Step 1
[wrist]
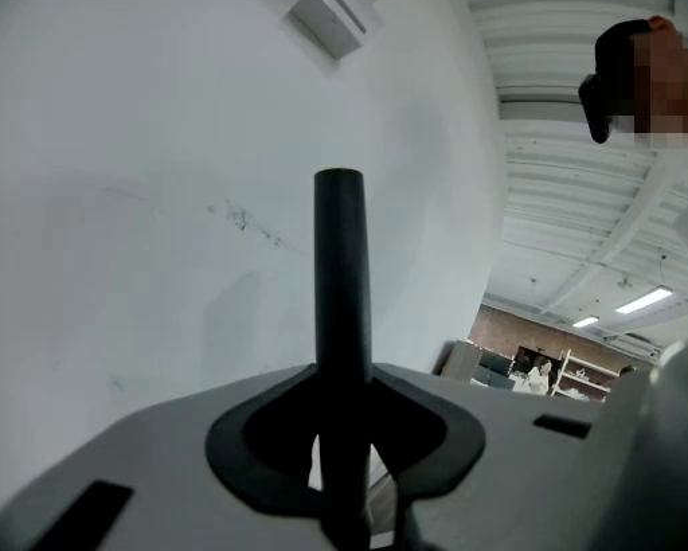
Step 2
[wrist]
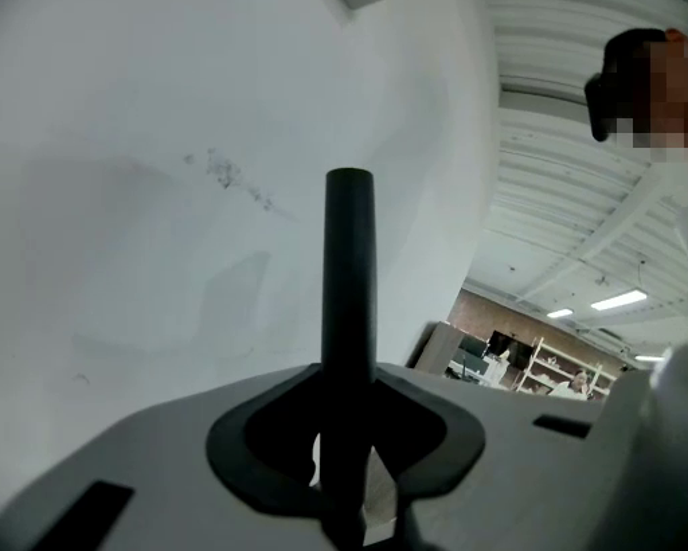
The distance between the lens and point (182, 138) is 10 cm.
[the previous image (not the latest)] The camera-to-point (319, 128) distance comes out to 19 cm.
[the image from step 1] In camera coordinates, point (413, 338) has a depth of 56 cm.
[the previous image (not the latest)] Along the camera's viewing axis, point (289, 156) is 18 cm out.
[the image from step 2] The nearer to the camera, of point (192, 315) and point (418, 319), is point (192, 315).
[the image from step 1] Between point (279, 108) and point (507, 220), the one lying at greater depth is point (507, 220).
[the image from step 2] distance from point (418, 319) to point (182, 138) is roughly 82 cm
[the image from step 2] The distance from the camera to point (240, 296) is 17 cm.
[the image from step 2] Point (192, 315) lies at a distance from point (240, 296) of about 5 cm.
